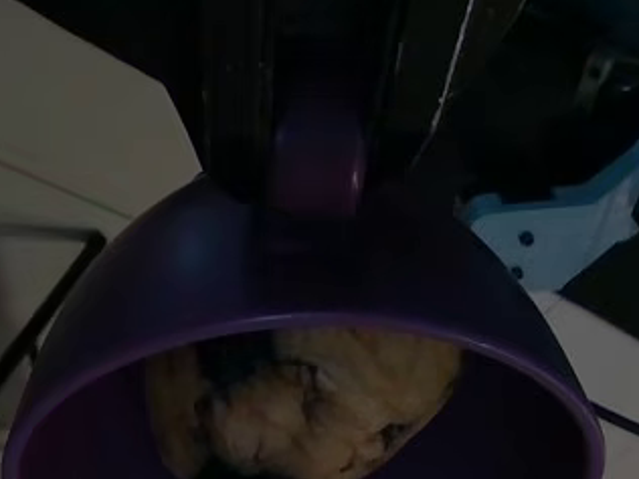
Operator: Along the viewing direction, how far away is the surface at (102, 455)?
1) 1494 mm 2) 689 mm 3) 147 mm 4) 318 mm
Robot: 3
Operator: What's the camera's distance to the surface at (385, 294)?
1) 177 mm 2) 87 mm
Robot: 2
Operator: need distance the surface at (126, 239) to the surface at (261, 403)
1) 47 mm 2) 33 mm
Robot: 2
Operator: Camera-to-surface at (126, 239) range?
1) 119 mm 2) 728 mm 3) 218 mm 4) 399 mm
Robot: 1
Operator: What's the camera depth reading for the surface at (205, 27)?
1) 70 mm 2) 33 mm
Robot: 1
Operator: what's the real distance the surface at (102, 455) to the surface at (328, 267)
1) 81 mm 2) 32 mm 3) 20 mm 4) 51 mm
Robot: 1
